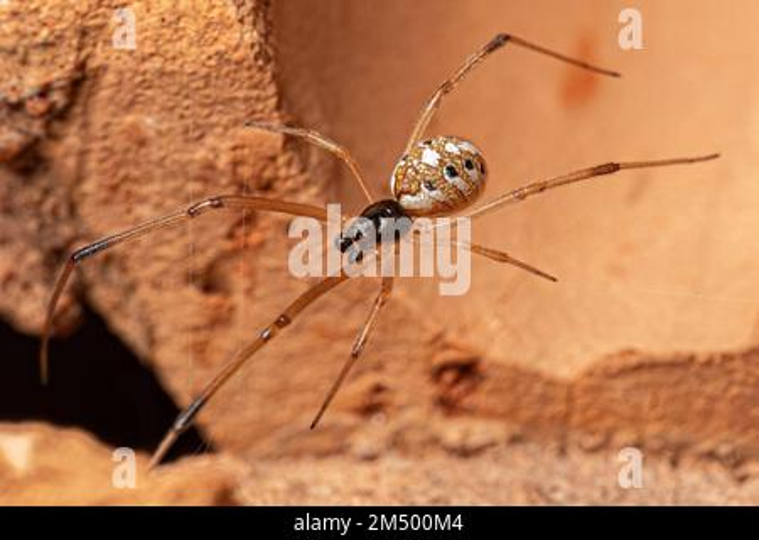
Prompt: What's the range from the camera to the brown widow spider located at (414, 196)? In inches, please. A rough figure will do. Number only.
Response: 2

